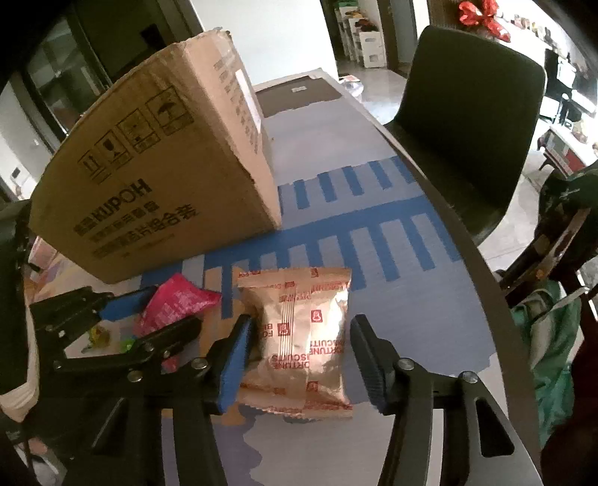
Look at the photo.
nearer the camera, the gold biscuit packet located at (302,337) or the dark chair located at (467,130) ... gold biscuit packet
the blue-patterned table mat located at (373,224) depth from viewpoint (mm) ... 163
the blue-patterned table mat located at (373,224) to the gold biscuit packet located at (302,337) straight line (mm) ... 103
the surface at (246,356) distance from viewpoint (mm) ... 97
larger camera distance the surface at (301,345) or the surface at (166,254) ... surface at (166,254)
